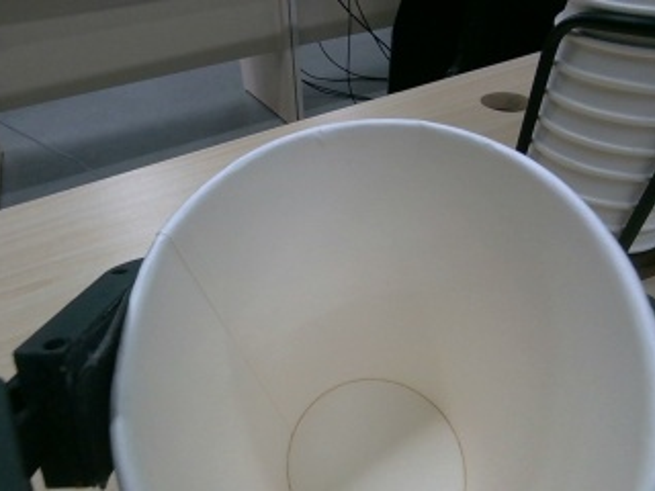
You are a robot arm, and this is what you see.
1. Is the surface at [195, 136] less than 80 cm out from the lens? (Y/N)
N
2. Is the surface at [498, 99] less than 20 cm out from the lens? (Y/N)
N
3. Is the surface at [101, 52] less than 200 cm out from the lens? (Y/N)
Y
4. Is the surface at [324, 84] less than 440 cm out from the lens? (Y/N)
Y
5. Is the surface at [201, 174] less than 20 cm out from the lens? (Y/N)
N
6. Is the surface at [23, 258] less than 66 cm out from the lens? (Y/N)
Y
